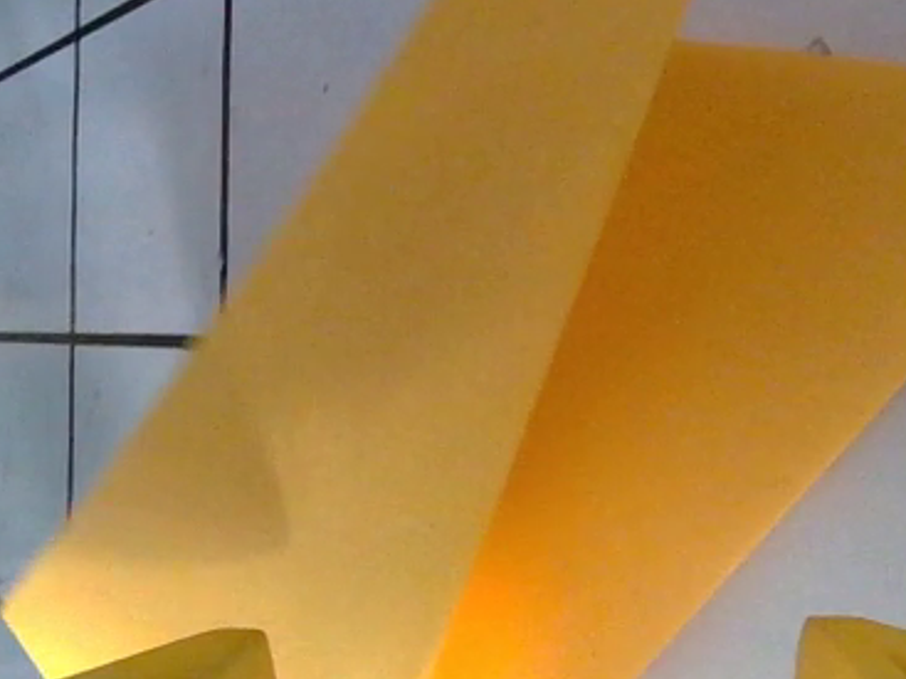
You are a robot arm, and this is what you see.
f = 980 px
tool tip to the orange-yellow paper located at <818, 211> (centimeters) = 6.9
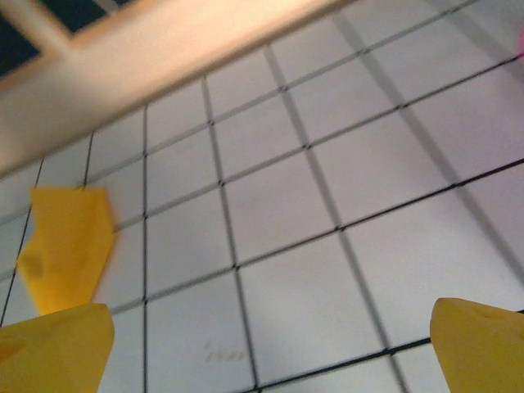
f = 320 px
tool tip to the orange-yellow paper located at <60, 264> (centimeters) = 33.2
